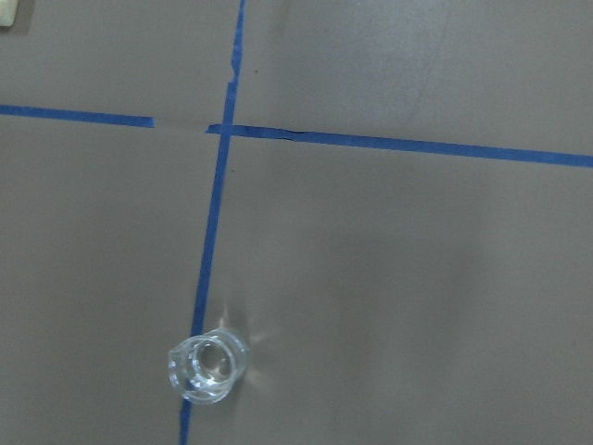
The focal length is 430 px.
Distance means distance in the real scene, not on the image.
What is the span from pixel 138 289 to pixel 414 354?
0.249 m

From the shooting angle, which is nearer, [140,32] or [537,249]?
[537,249]

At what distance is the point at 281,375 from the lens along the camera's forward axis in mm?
367

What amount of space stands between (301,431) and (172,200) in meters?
0.232

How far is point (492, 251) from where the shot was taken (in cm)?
35.9

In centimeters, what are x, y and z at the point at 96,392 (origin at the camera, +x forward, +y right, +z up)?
(38.4, -18.0, -15.4)

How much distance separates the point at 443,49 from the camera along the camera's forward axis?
0.382 m

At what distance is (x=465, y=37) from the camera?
381mm

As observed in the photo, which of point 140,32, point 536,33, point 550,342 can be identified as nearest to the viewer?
point 550,342

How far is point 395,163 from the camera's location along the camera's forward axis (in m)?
0.376

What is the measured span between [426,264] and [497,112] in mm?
146

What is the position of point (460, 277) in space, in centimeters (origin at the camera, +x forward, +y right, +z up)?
(36.0, 13.7, -4.7)

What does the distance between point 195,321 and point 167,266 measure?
56 mm

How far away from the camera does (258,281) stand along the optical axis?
1.241ft

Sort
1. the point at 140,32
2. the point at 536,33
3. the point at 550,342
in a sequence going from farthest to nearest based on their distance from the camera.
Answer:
the point at 140,32 → the point at 536,33 → the point at 550,342

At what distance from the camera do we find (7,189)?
0.415 m

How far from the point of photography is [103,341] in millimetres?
388

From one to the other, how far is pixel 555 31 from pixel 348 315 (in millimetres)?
306

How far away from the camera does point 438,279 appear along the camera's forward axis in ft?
1.186

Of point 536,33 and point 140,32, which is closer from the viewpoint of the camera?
point 536,33

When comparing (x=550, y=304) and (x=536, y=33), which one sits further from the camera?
(x=536, y=33)

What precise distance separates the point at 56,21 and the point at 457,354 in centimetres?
49.3

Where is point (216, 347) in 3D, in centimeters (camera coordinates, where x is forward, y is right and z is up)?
(37.3, -7.1, -11.0)
